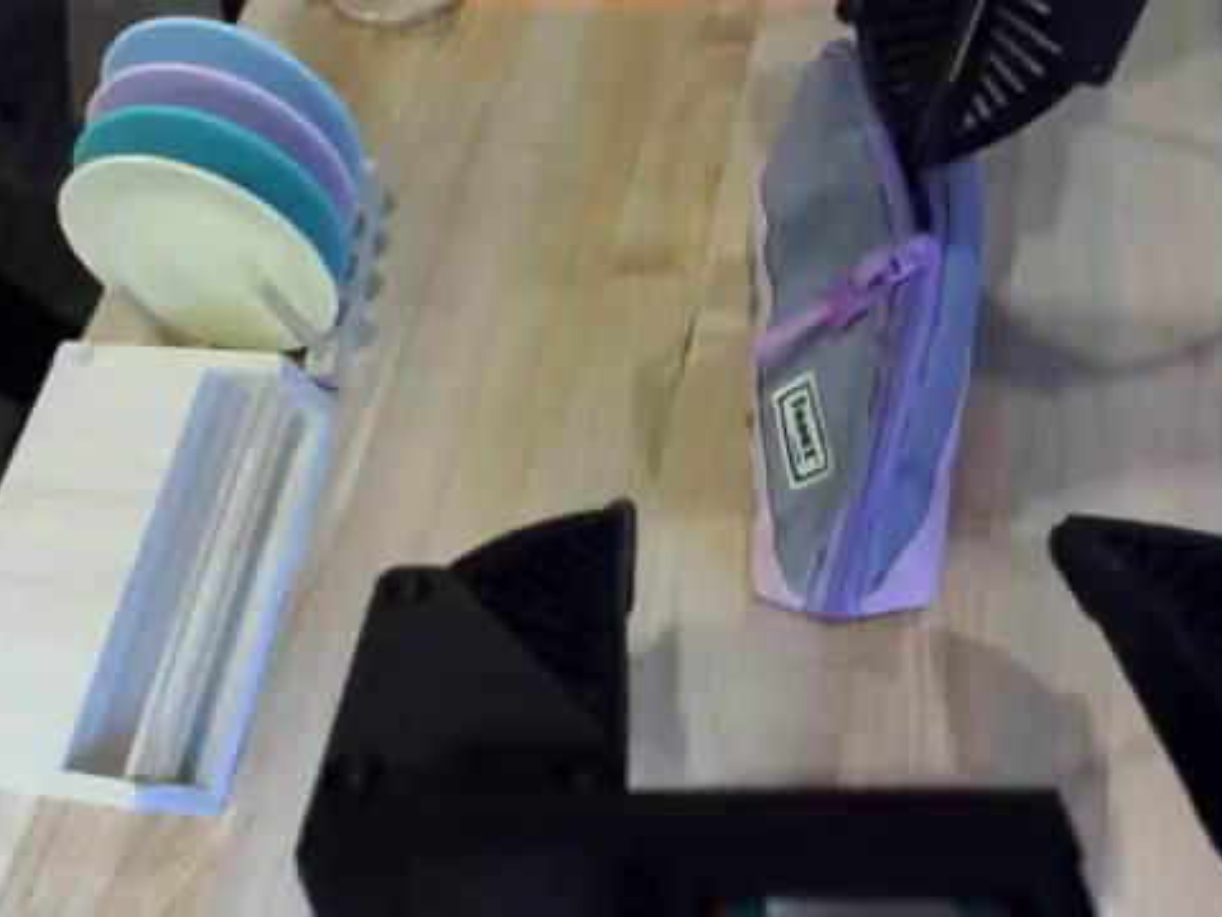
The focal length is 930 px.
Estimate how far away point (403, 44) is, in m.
0.529
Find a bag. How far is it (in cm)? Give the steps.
Pixel: (866, 284)
Edges: (865, 615), (869, 90)
Size in pixels = √((869 - 865)² + (615 - 90)²) = 525 px
Real size ≈ 19.4 cm
Depth = focal length × real size / size in pixels = 930 × 19.4 / 525 = 34.4 cm
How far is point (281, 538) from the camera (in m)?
0.409
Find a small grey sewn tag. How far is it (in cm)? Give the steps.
Pixel: (800, 419)
Edges: (792, 379), (813, 481)
Size in pixels = √((813 - 792)² + (481 - 379)²) = 104 px
Real size ≈ 4.0 cm
Depth = focal length × real size / size in pixels = 930 × 4.0 / 104 = 35.8 cm
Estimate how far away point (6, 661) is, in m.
0.356
